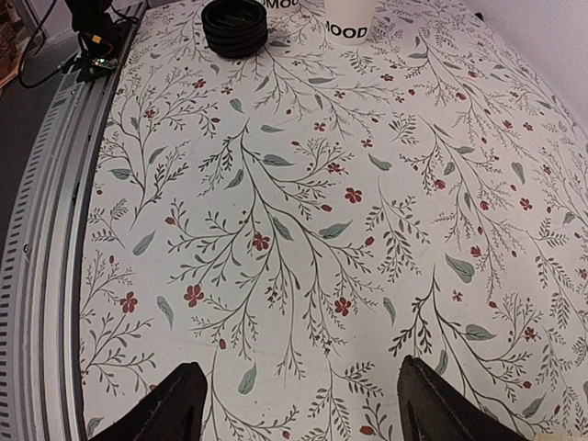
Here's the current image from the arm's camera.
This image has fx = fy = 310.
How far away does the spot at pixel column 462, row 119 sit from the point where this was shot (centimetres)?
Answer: 33.9 cm
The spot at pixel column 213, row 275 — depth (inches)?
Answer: 10.1 in
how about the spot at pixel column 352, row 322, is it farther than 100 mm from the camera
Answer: Yes
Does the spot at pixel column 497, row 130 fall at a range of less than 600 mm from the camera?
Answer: Yes
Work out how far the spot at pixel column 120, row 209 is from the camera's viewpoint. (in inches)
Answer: 11.4 in
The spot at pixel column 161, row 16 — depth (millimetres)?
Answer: 503 mm
